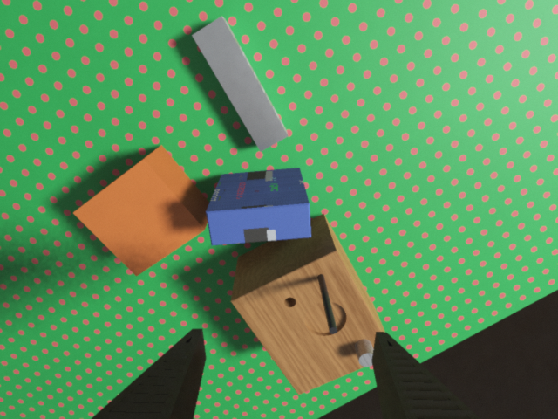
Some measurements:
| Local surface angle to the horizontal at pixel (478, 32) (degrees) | 0 |
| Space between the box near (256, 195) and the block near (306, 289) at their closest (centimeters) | 2.3 |
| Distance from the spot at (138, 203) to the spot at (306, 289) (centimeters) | 12.5 |
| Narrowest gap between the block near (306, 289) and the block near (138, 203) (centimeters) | 4.6 |
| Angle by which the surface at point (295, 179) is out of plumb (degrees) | 0 |
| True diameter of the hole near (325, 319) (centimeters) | 2.9 |
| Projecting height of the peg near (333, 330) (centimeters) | 5.2 |
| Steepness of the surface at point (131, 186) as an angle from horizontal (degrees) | 0 |
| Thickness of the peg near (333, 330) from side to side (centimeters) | 0.4 |
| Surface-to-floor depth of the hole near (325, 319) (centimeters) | 0.3 |
